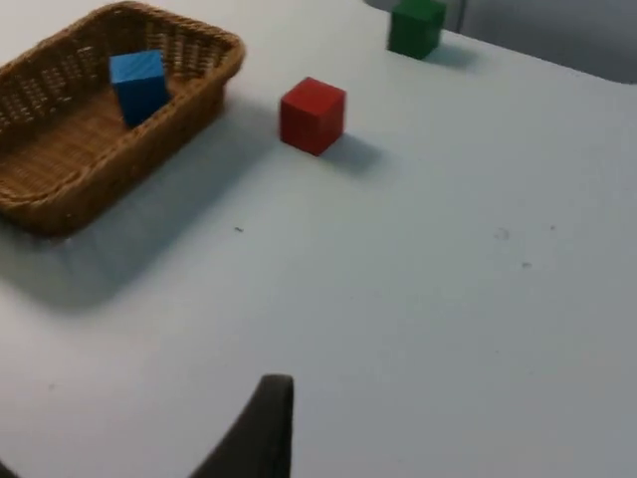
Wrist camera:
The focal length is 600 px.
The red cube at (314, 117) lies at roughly 58.5 centimetres from the camera.
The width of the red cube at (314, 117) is 7.1 centimetres.
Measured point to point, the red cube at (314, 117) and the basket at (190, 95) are 11.8 centimetres apart.
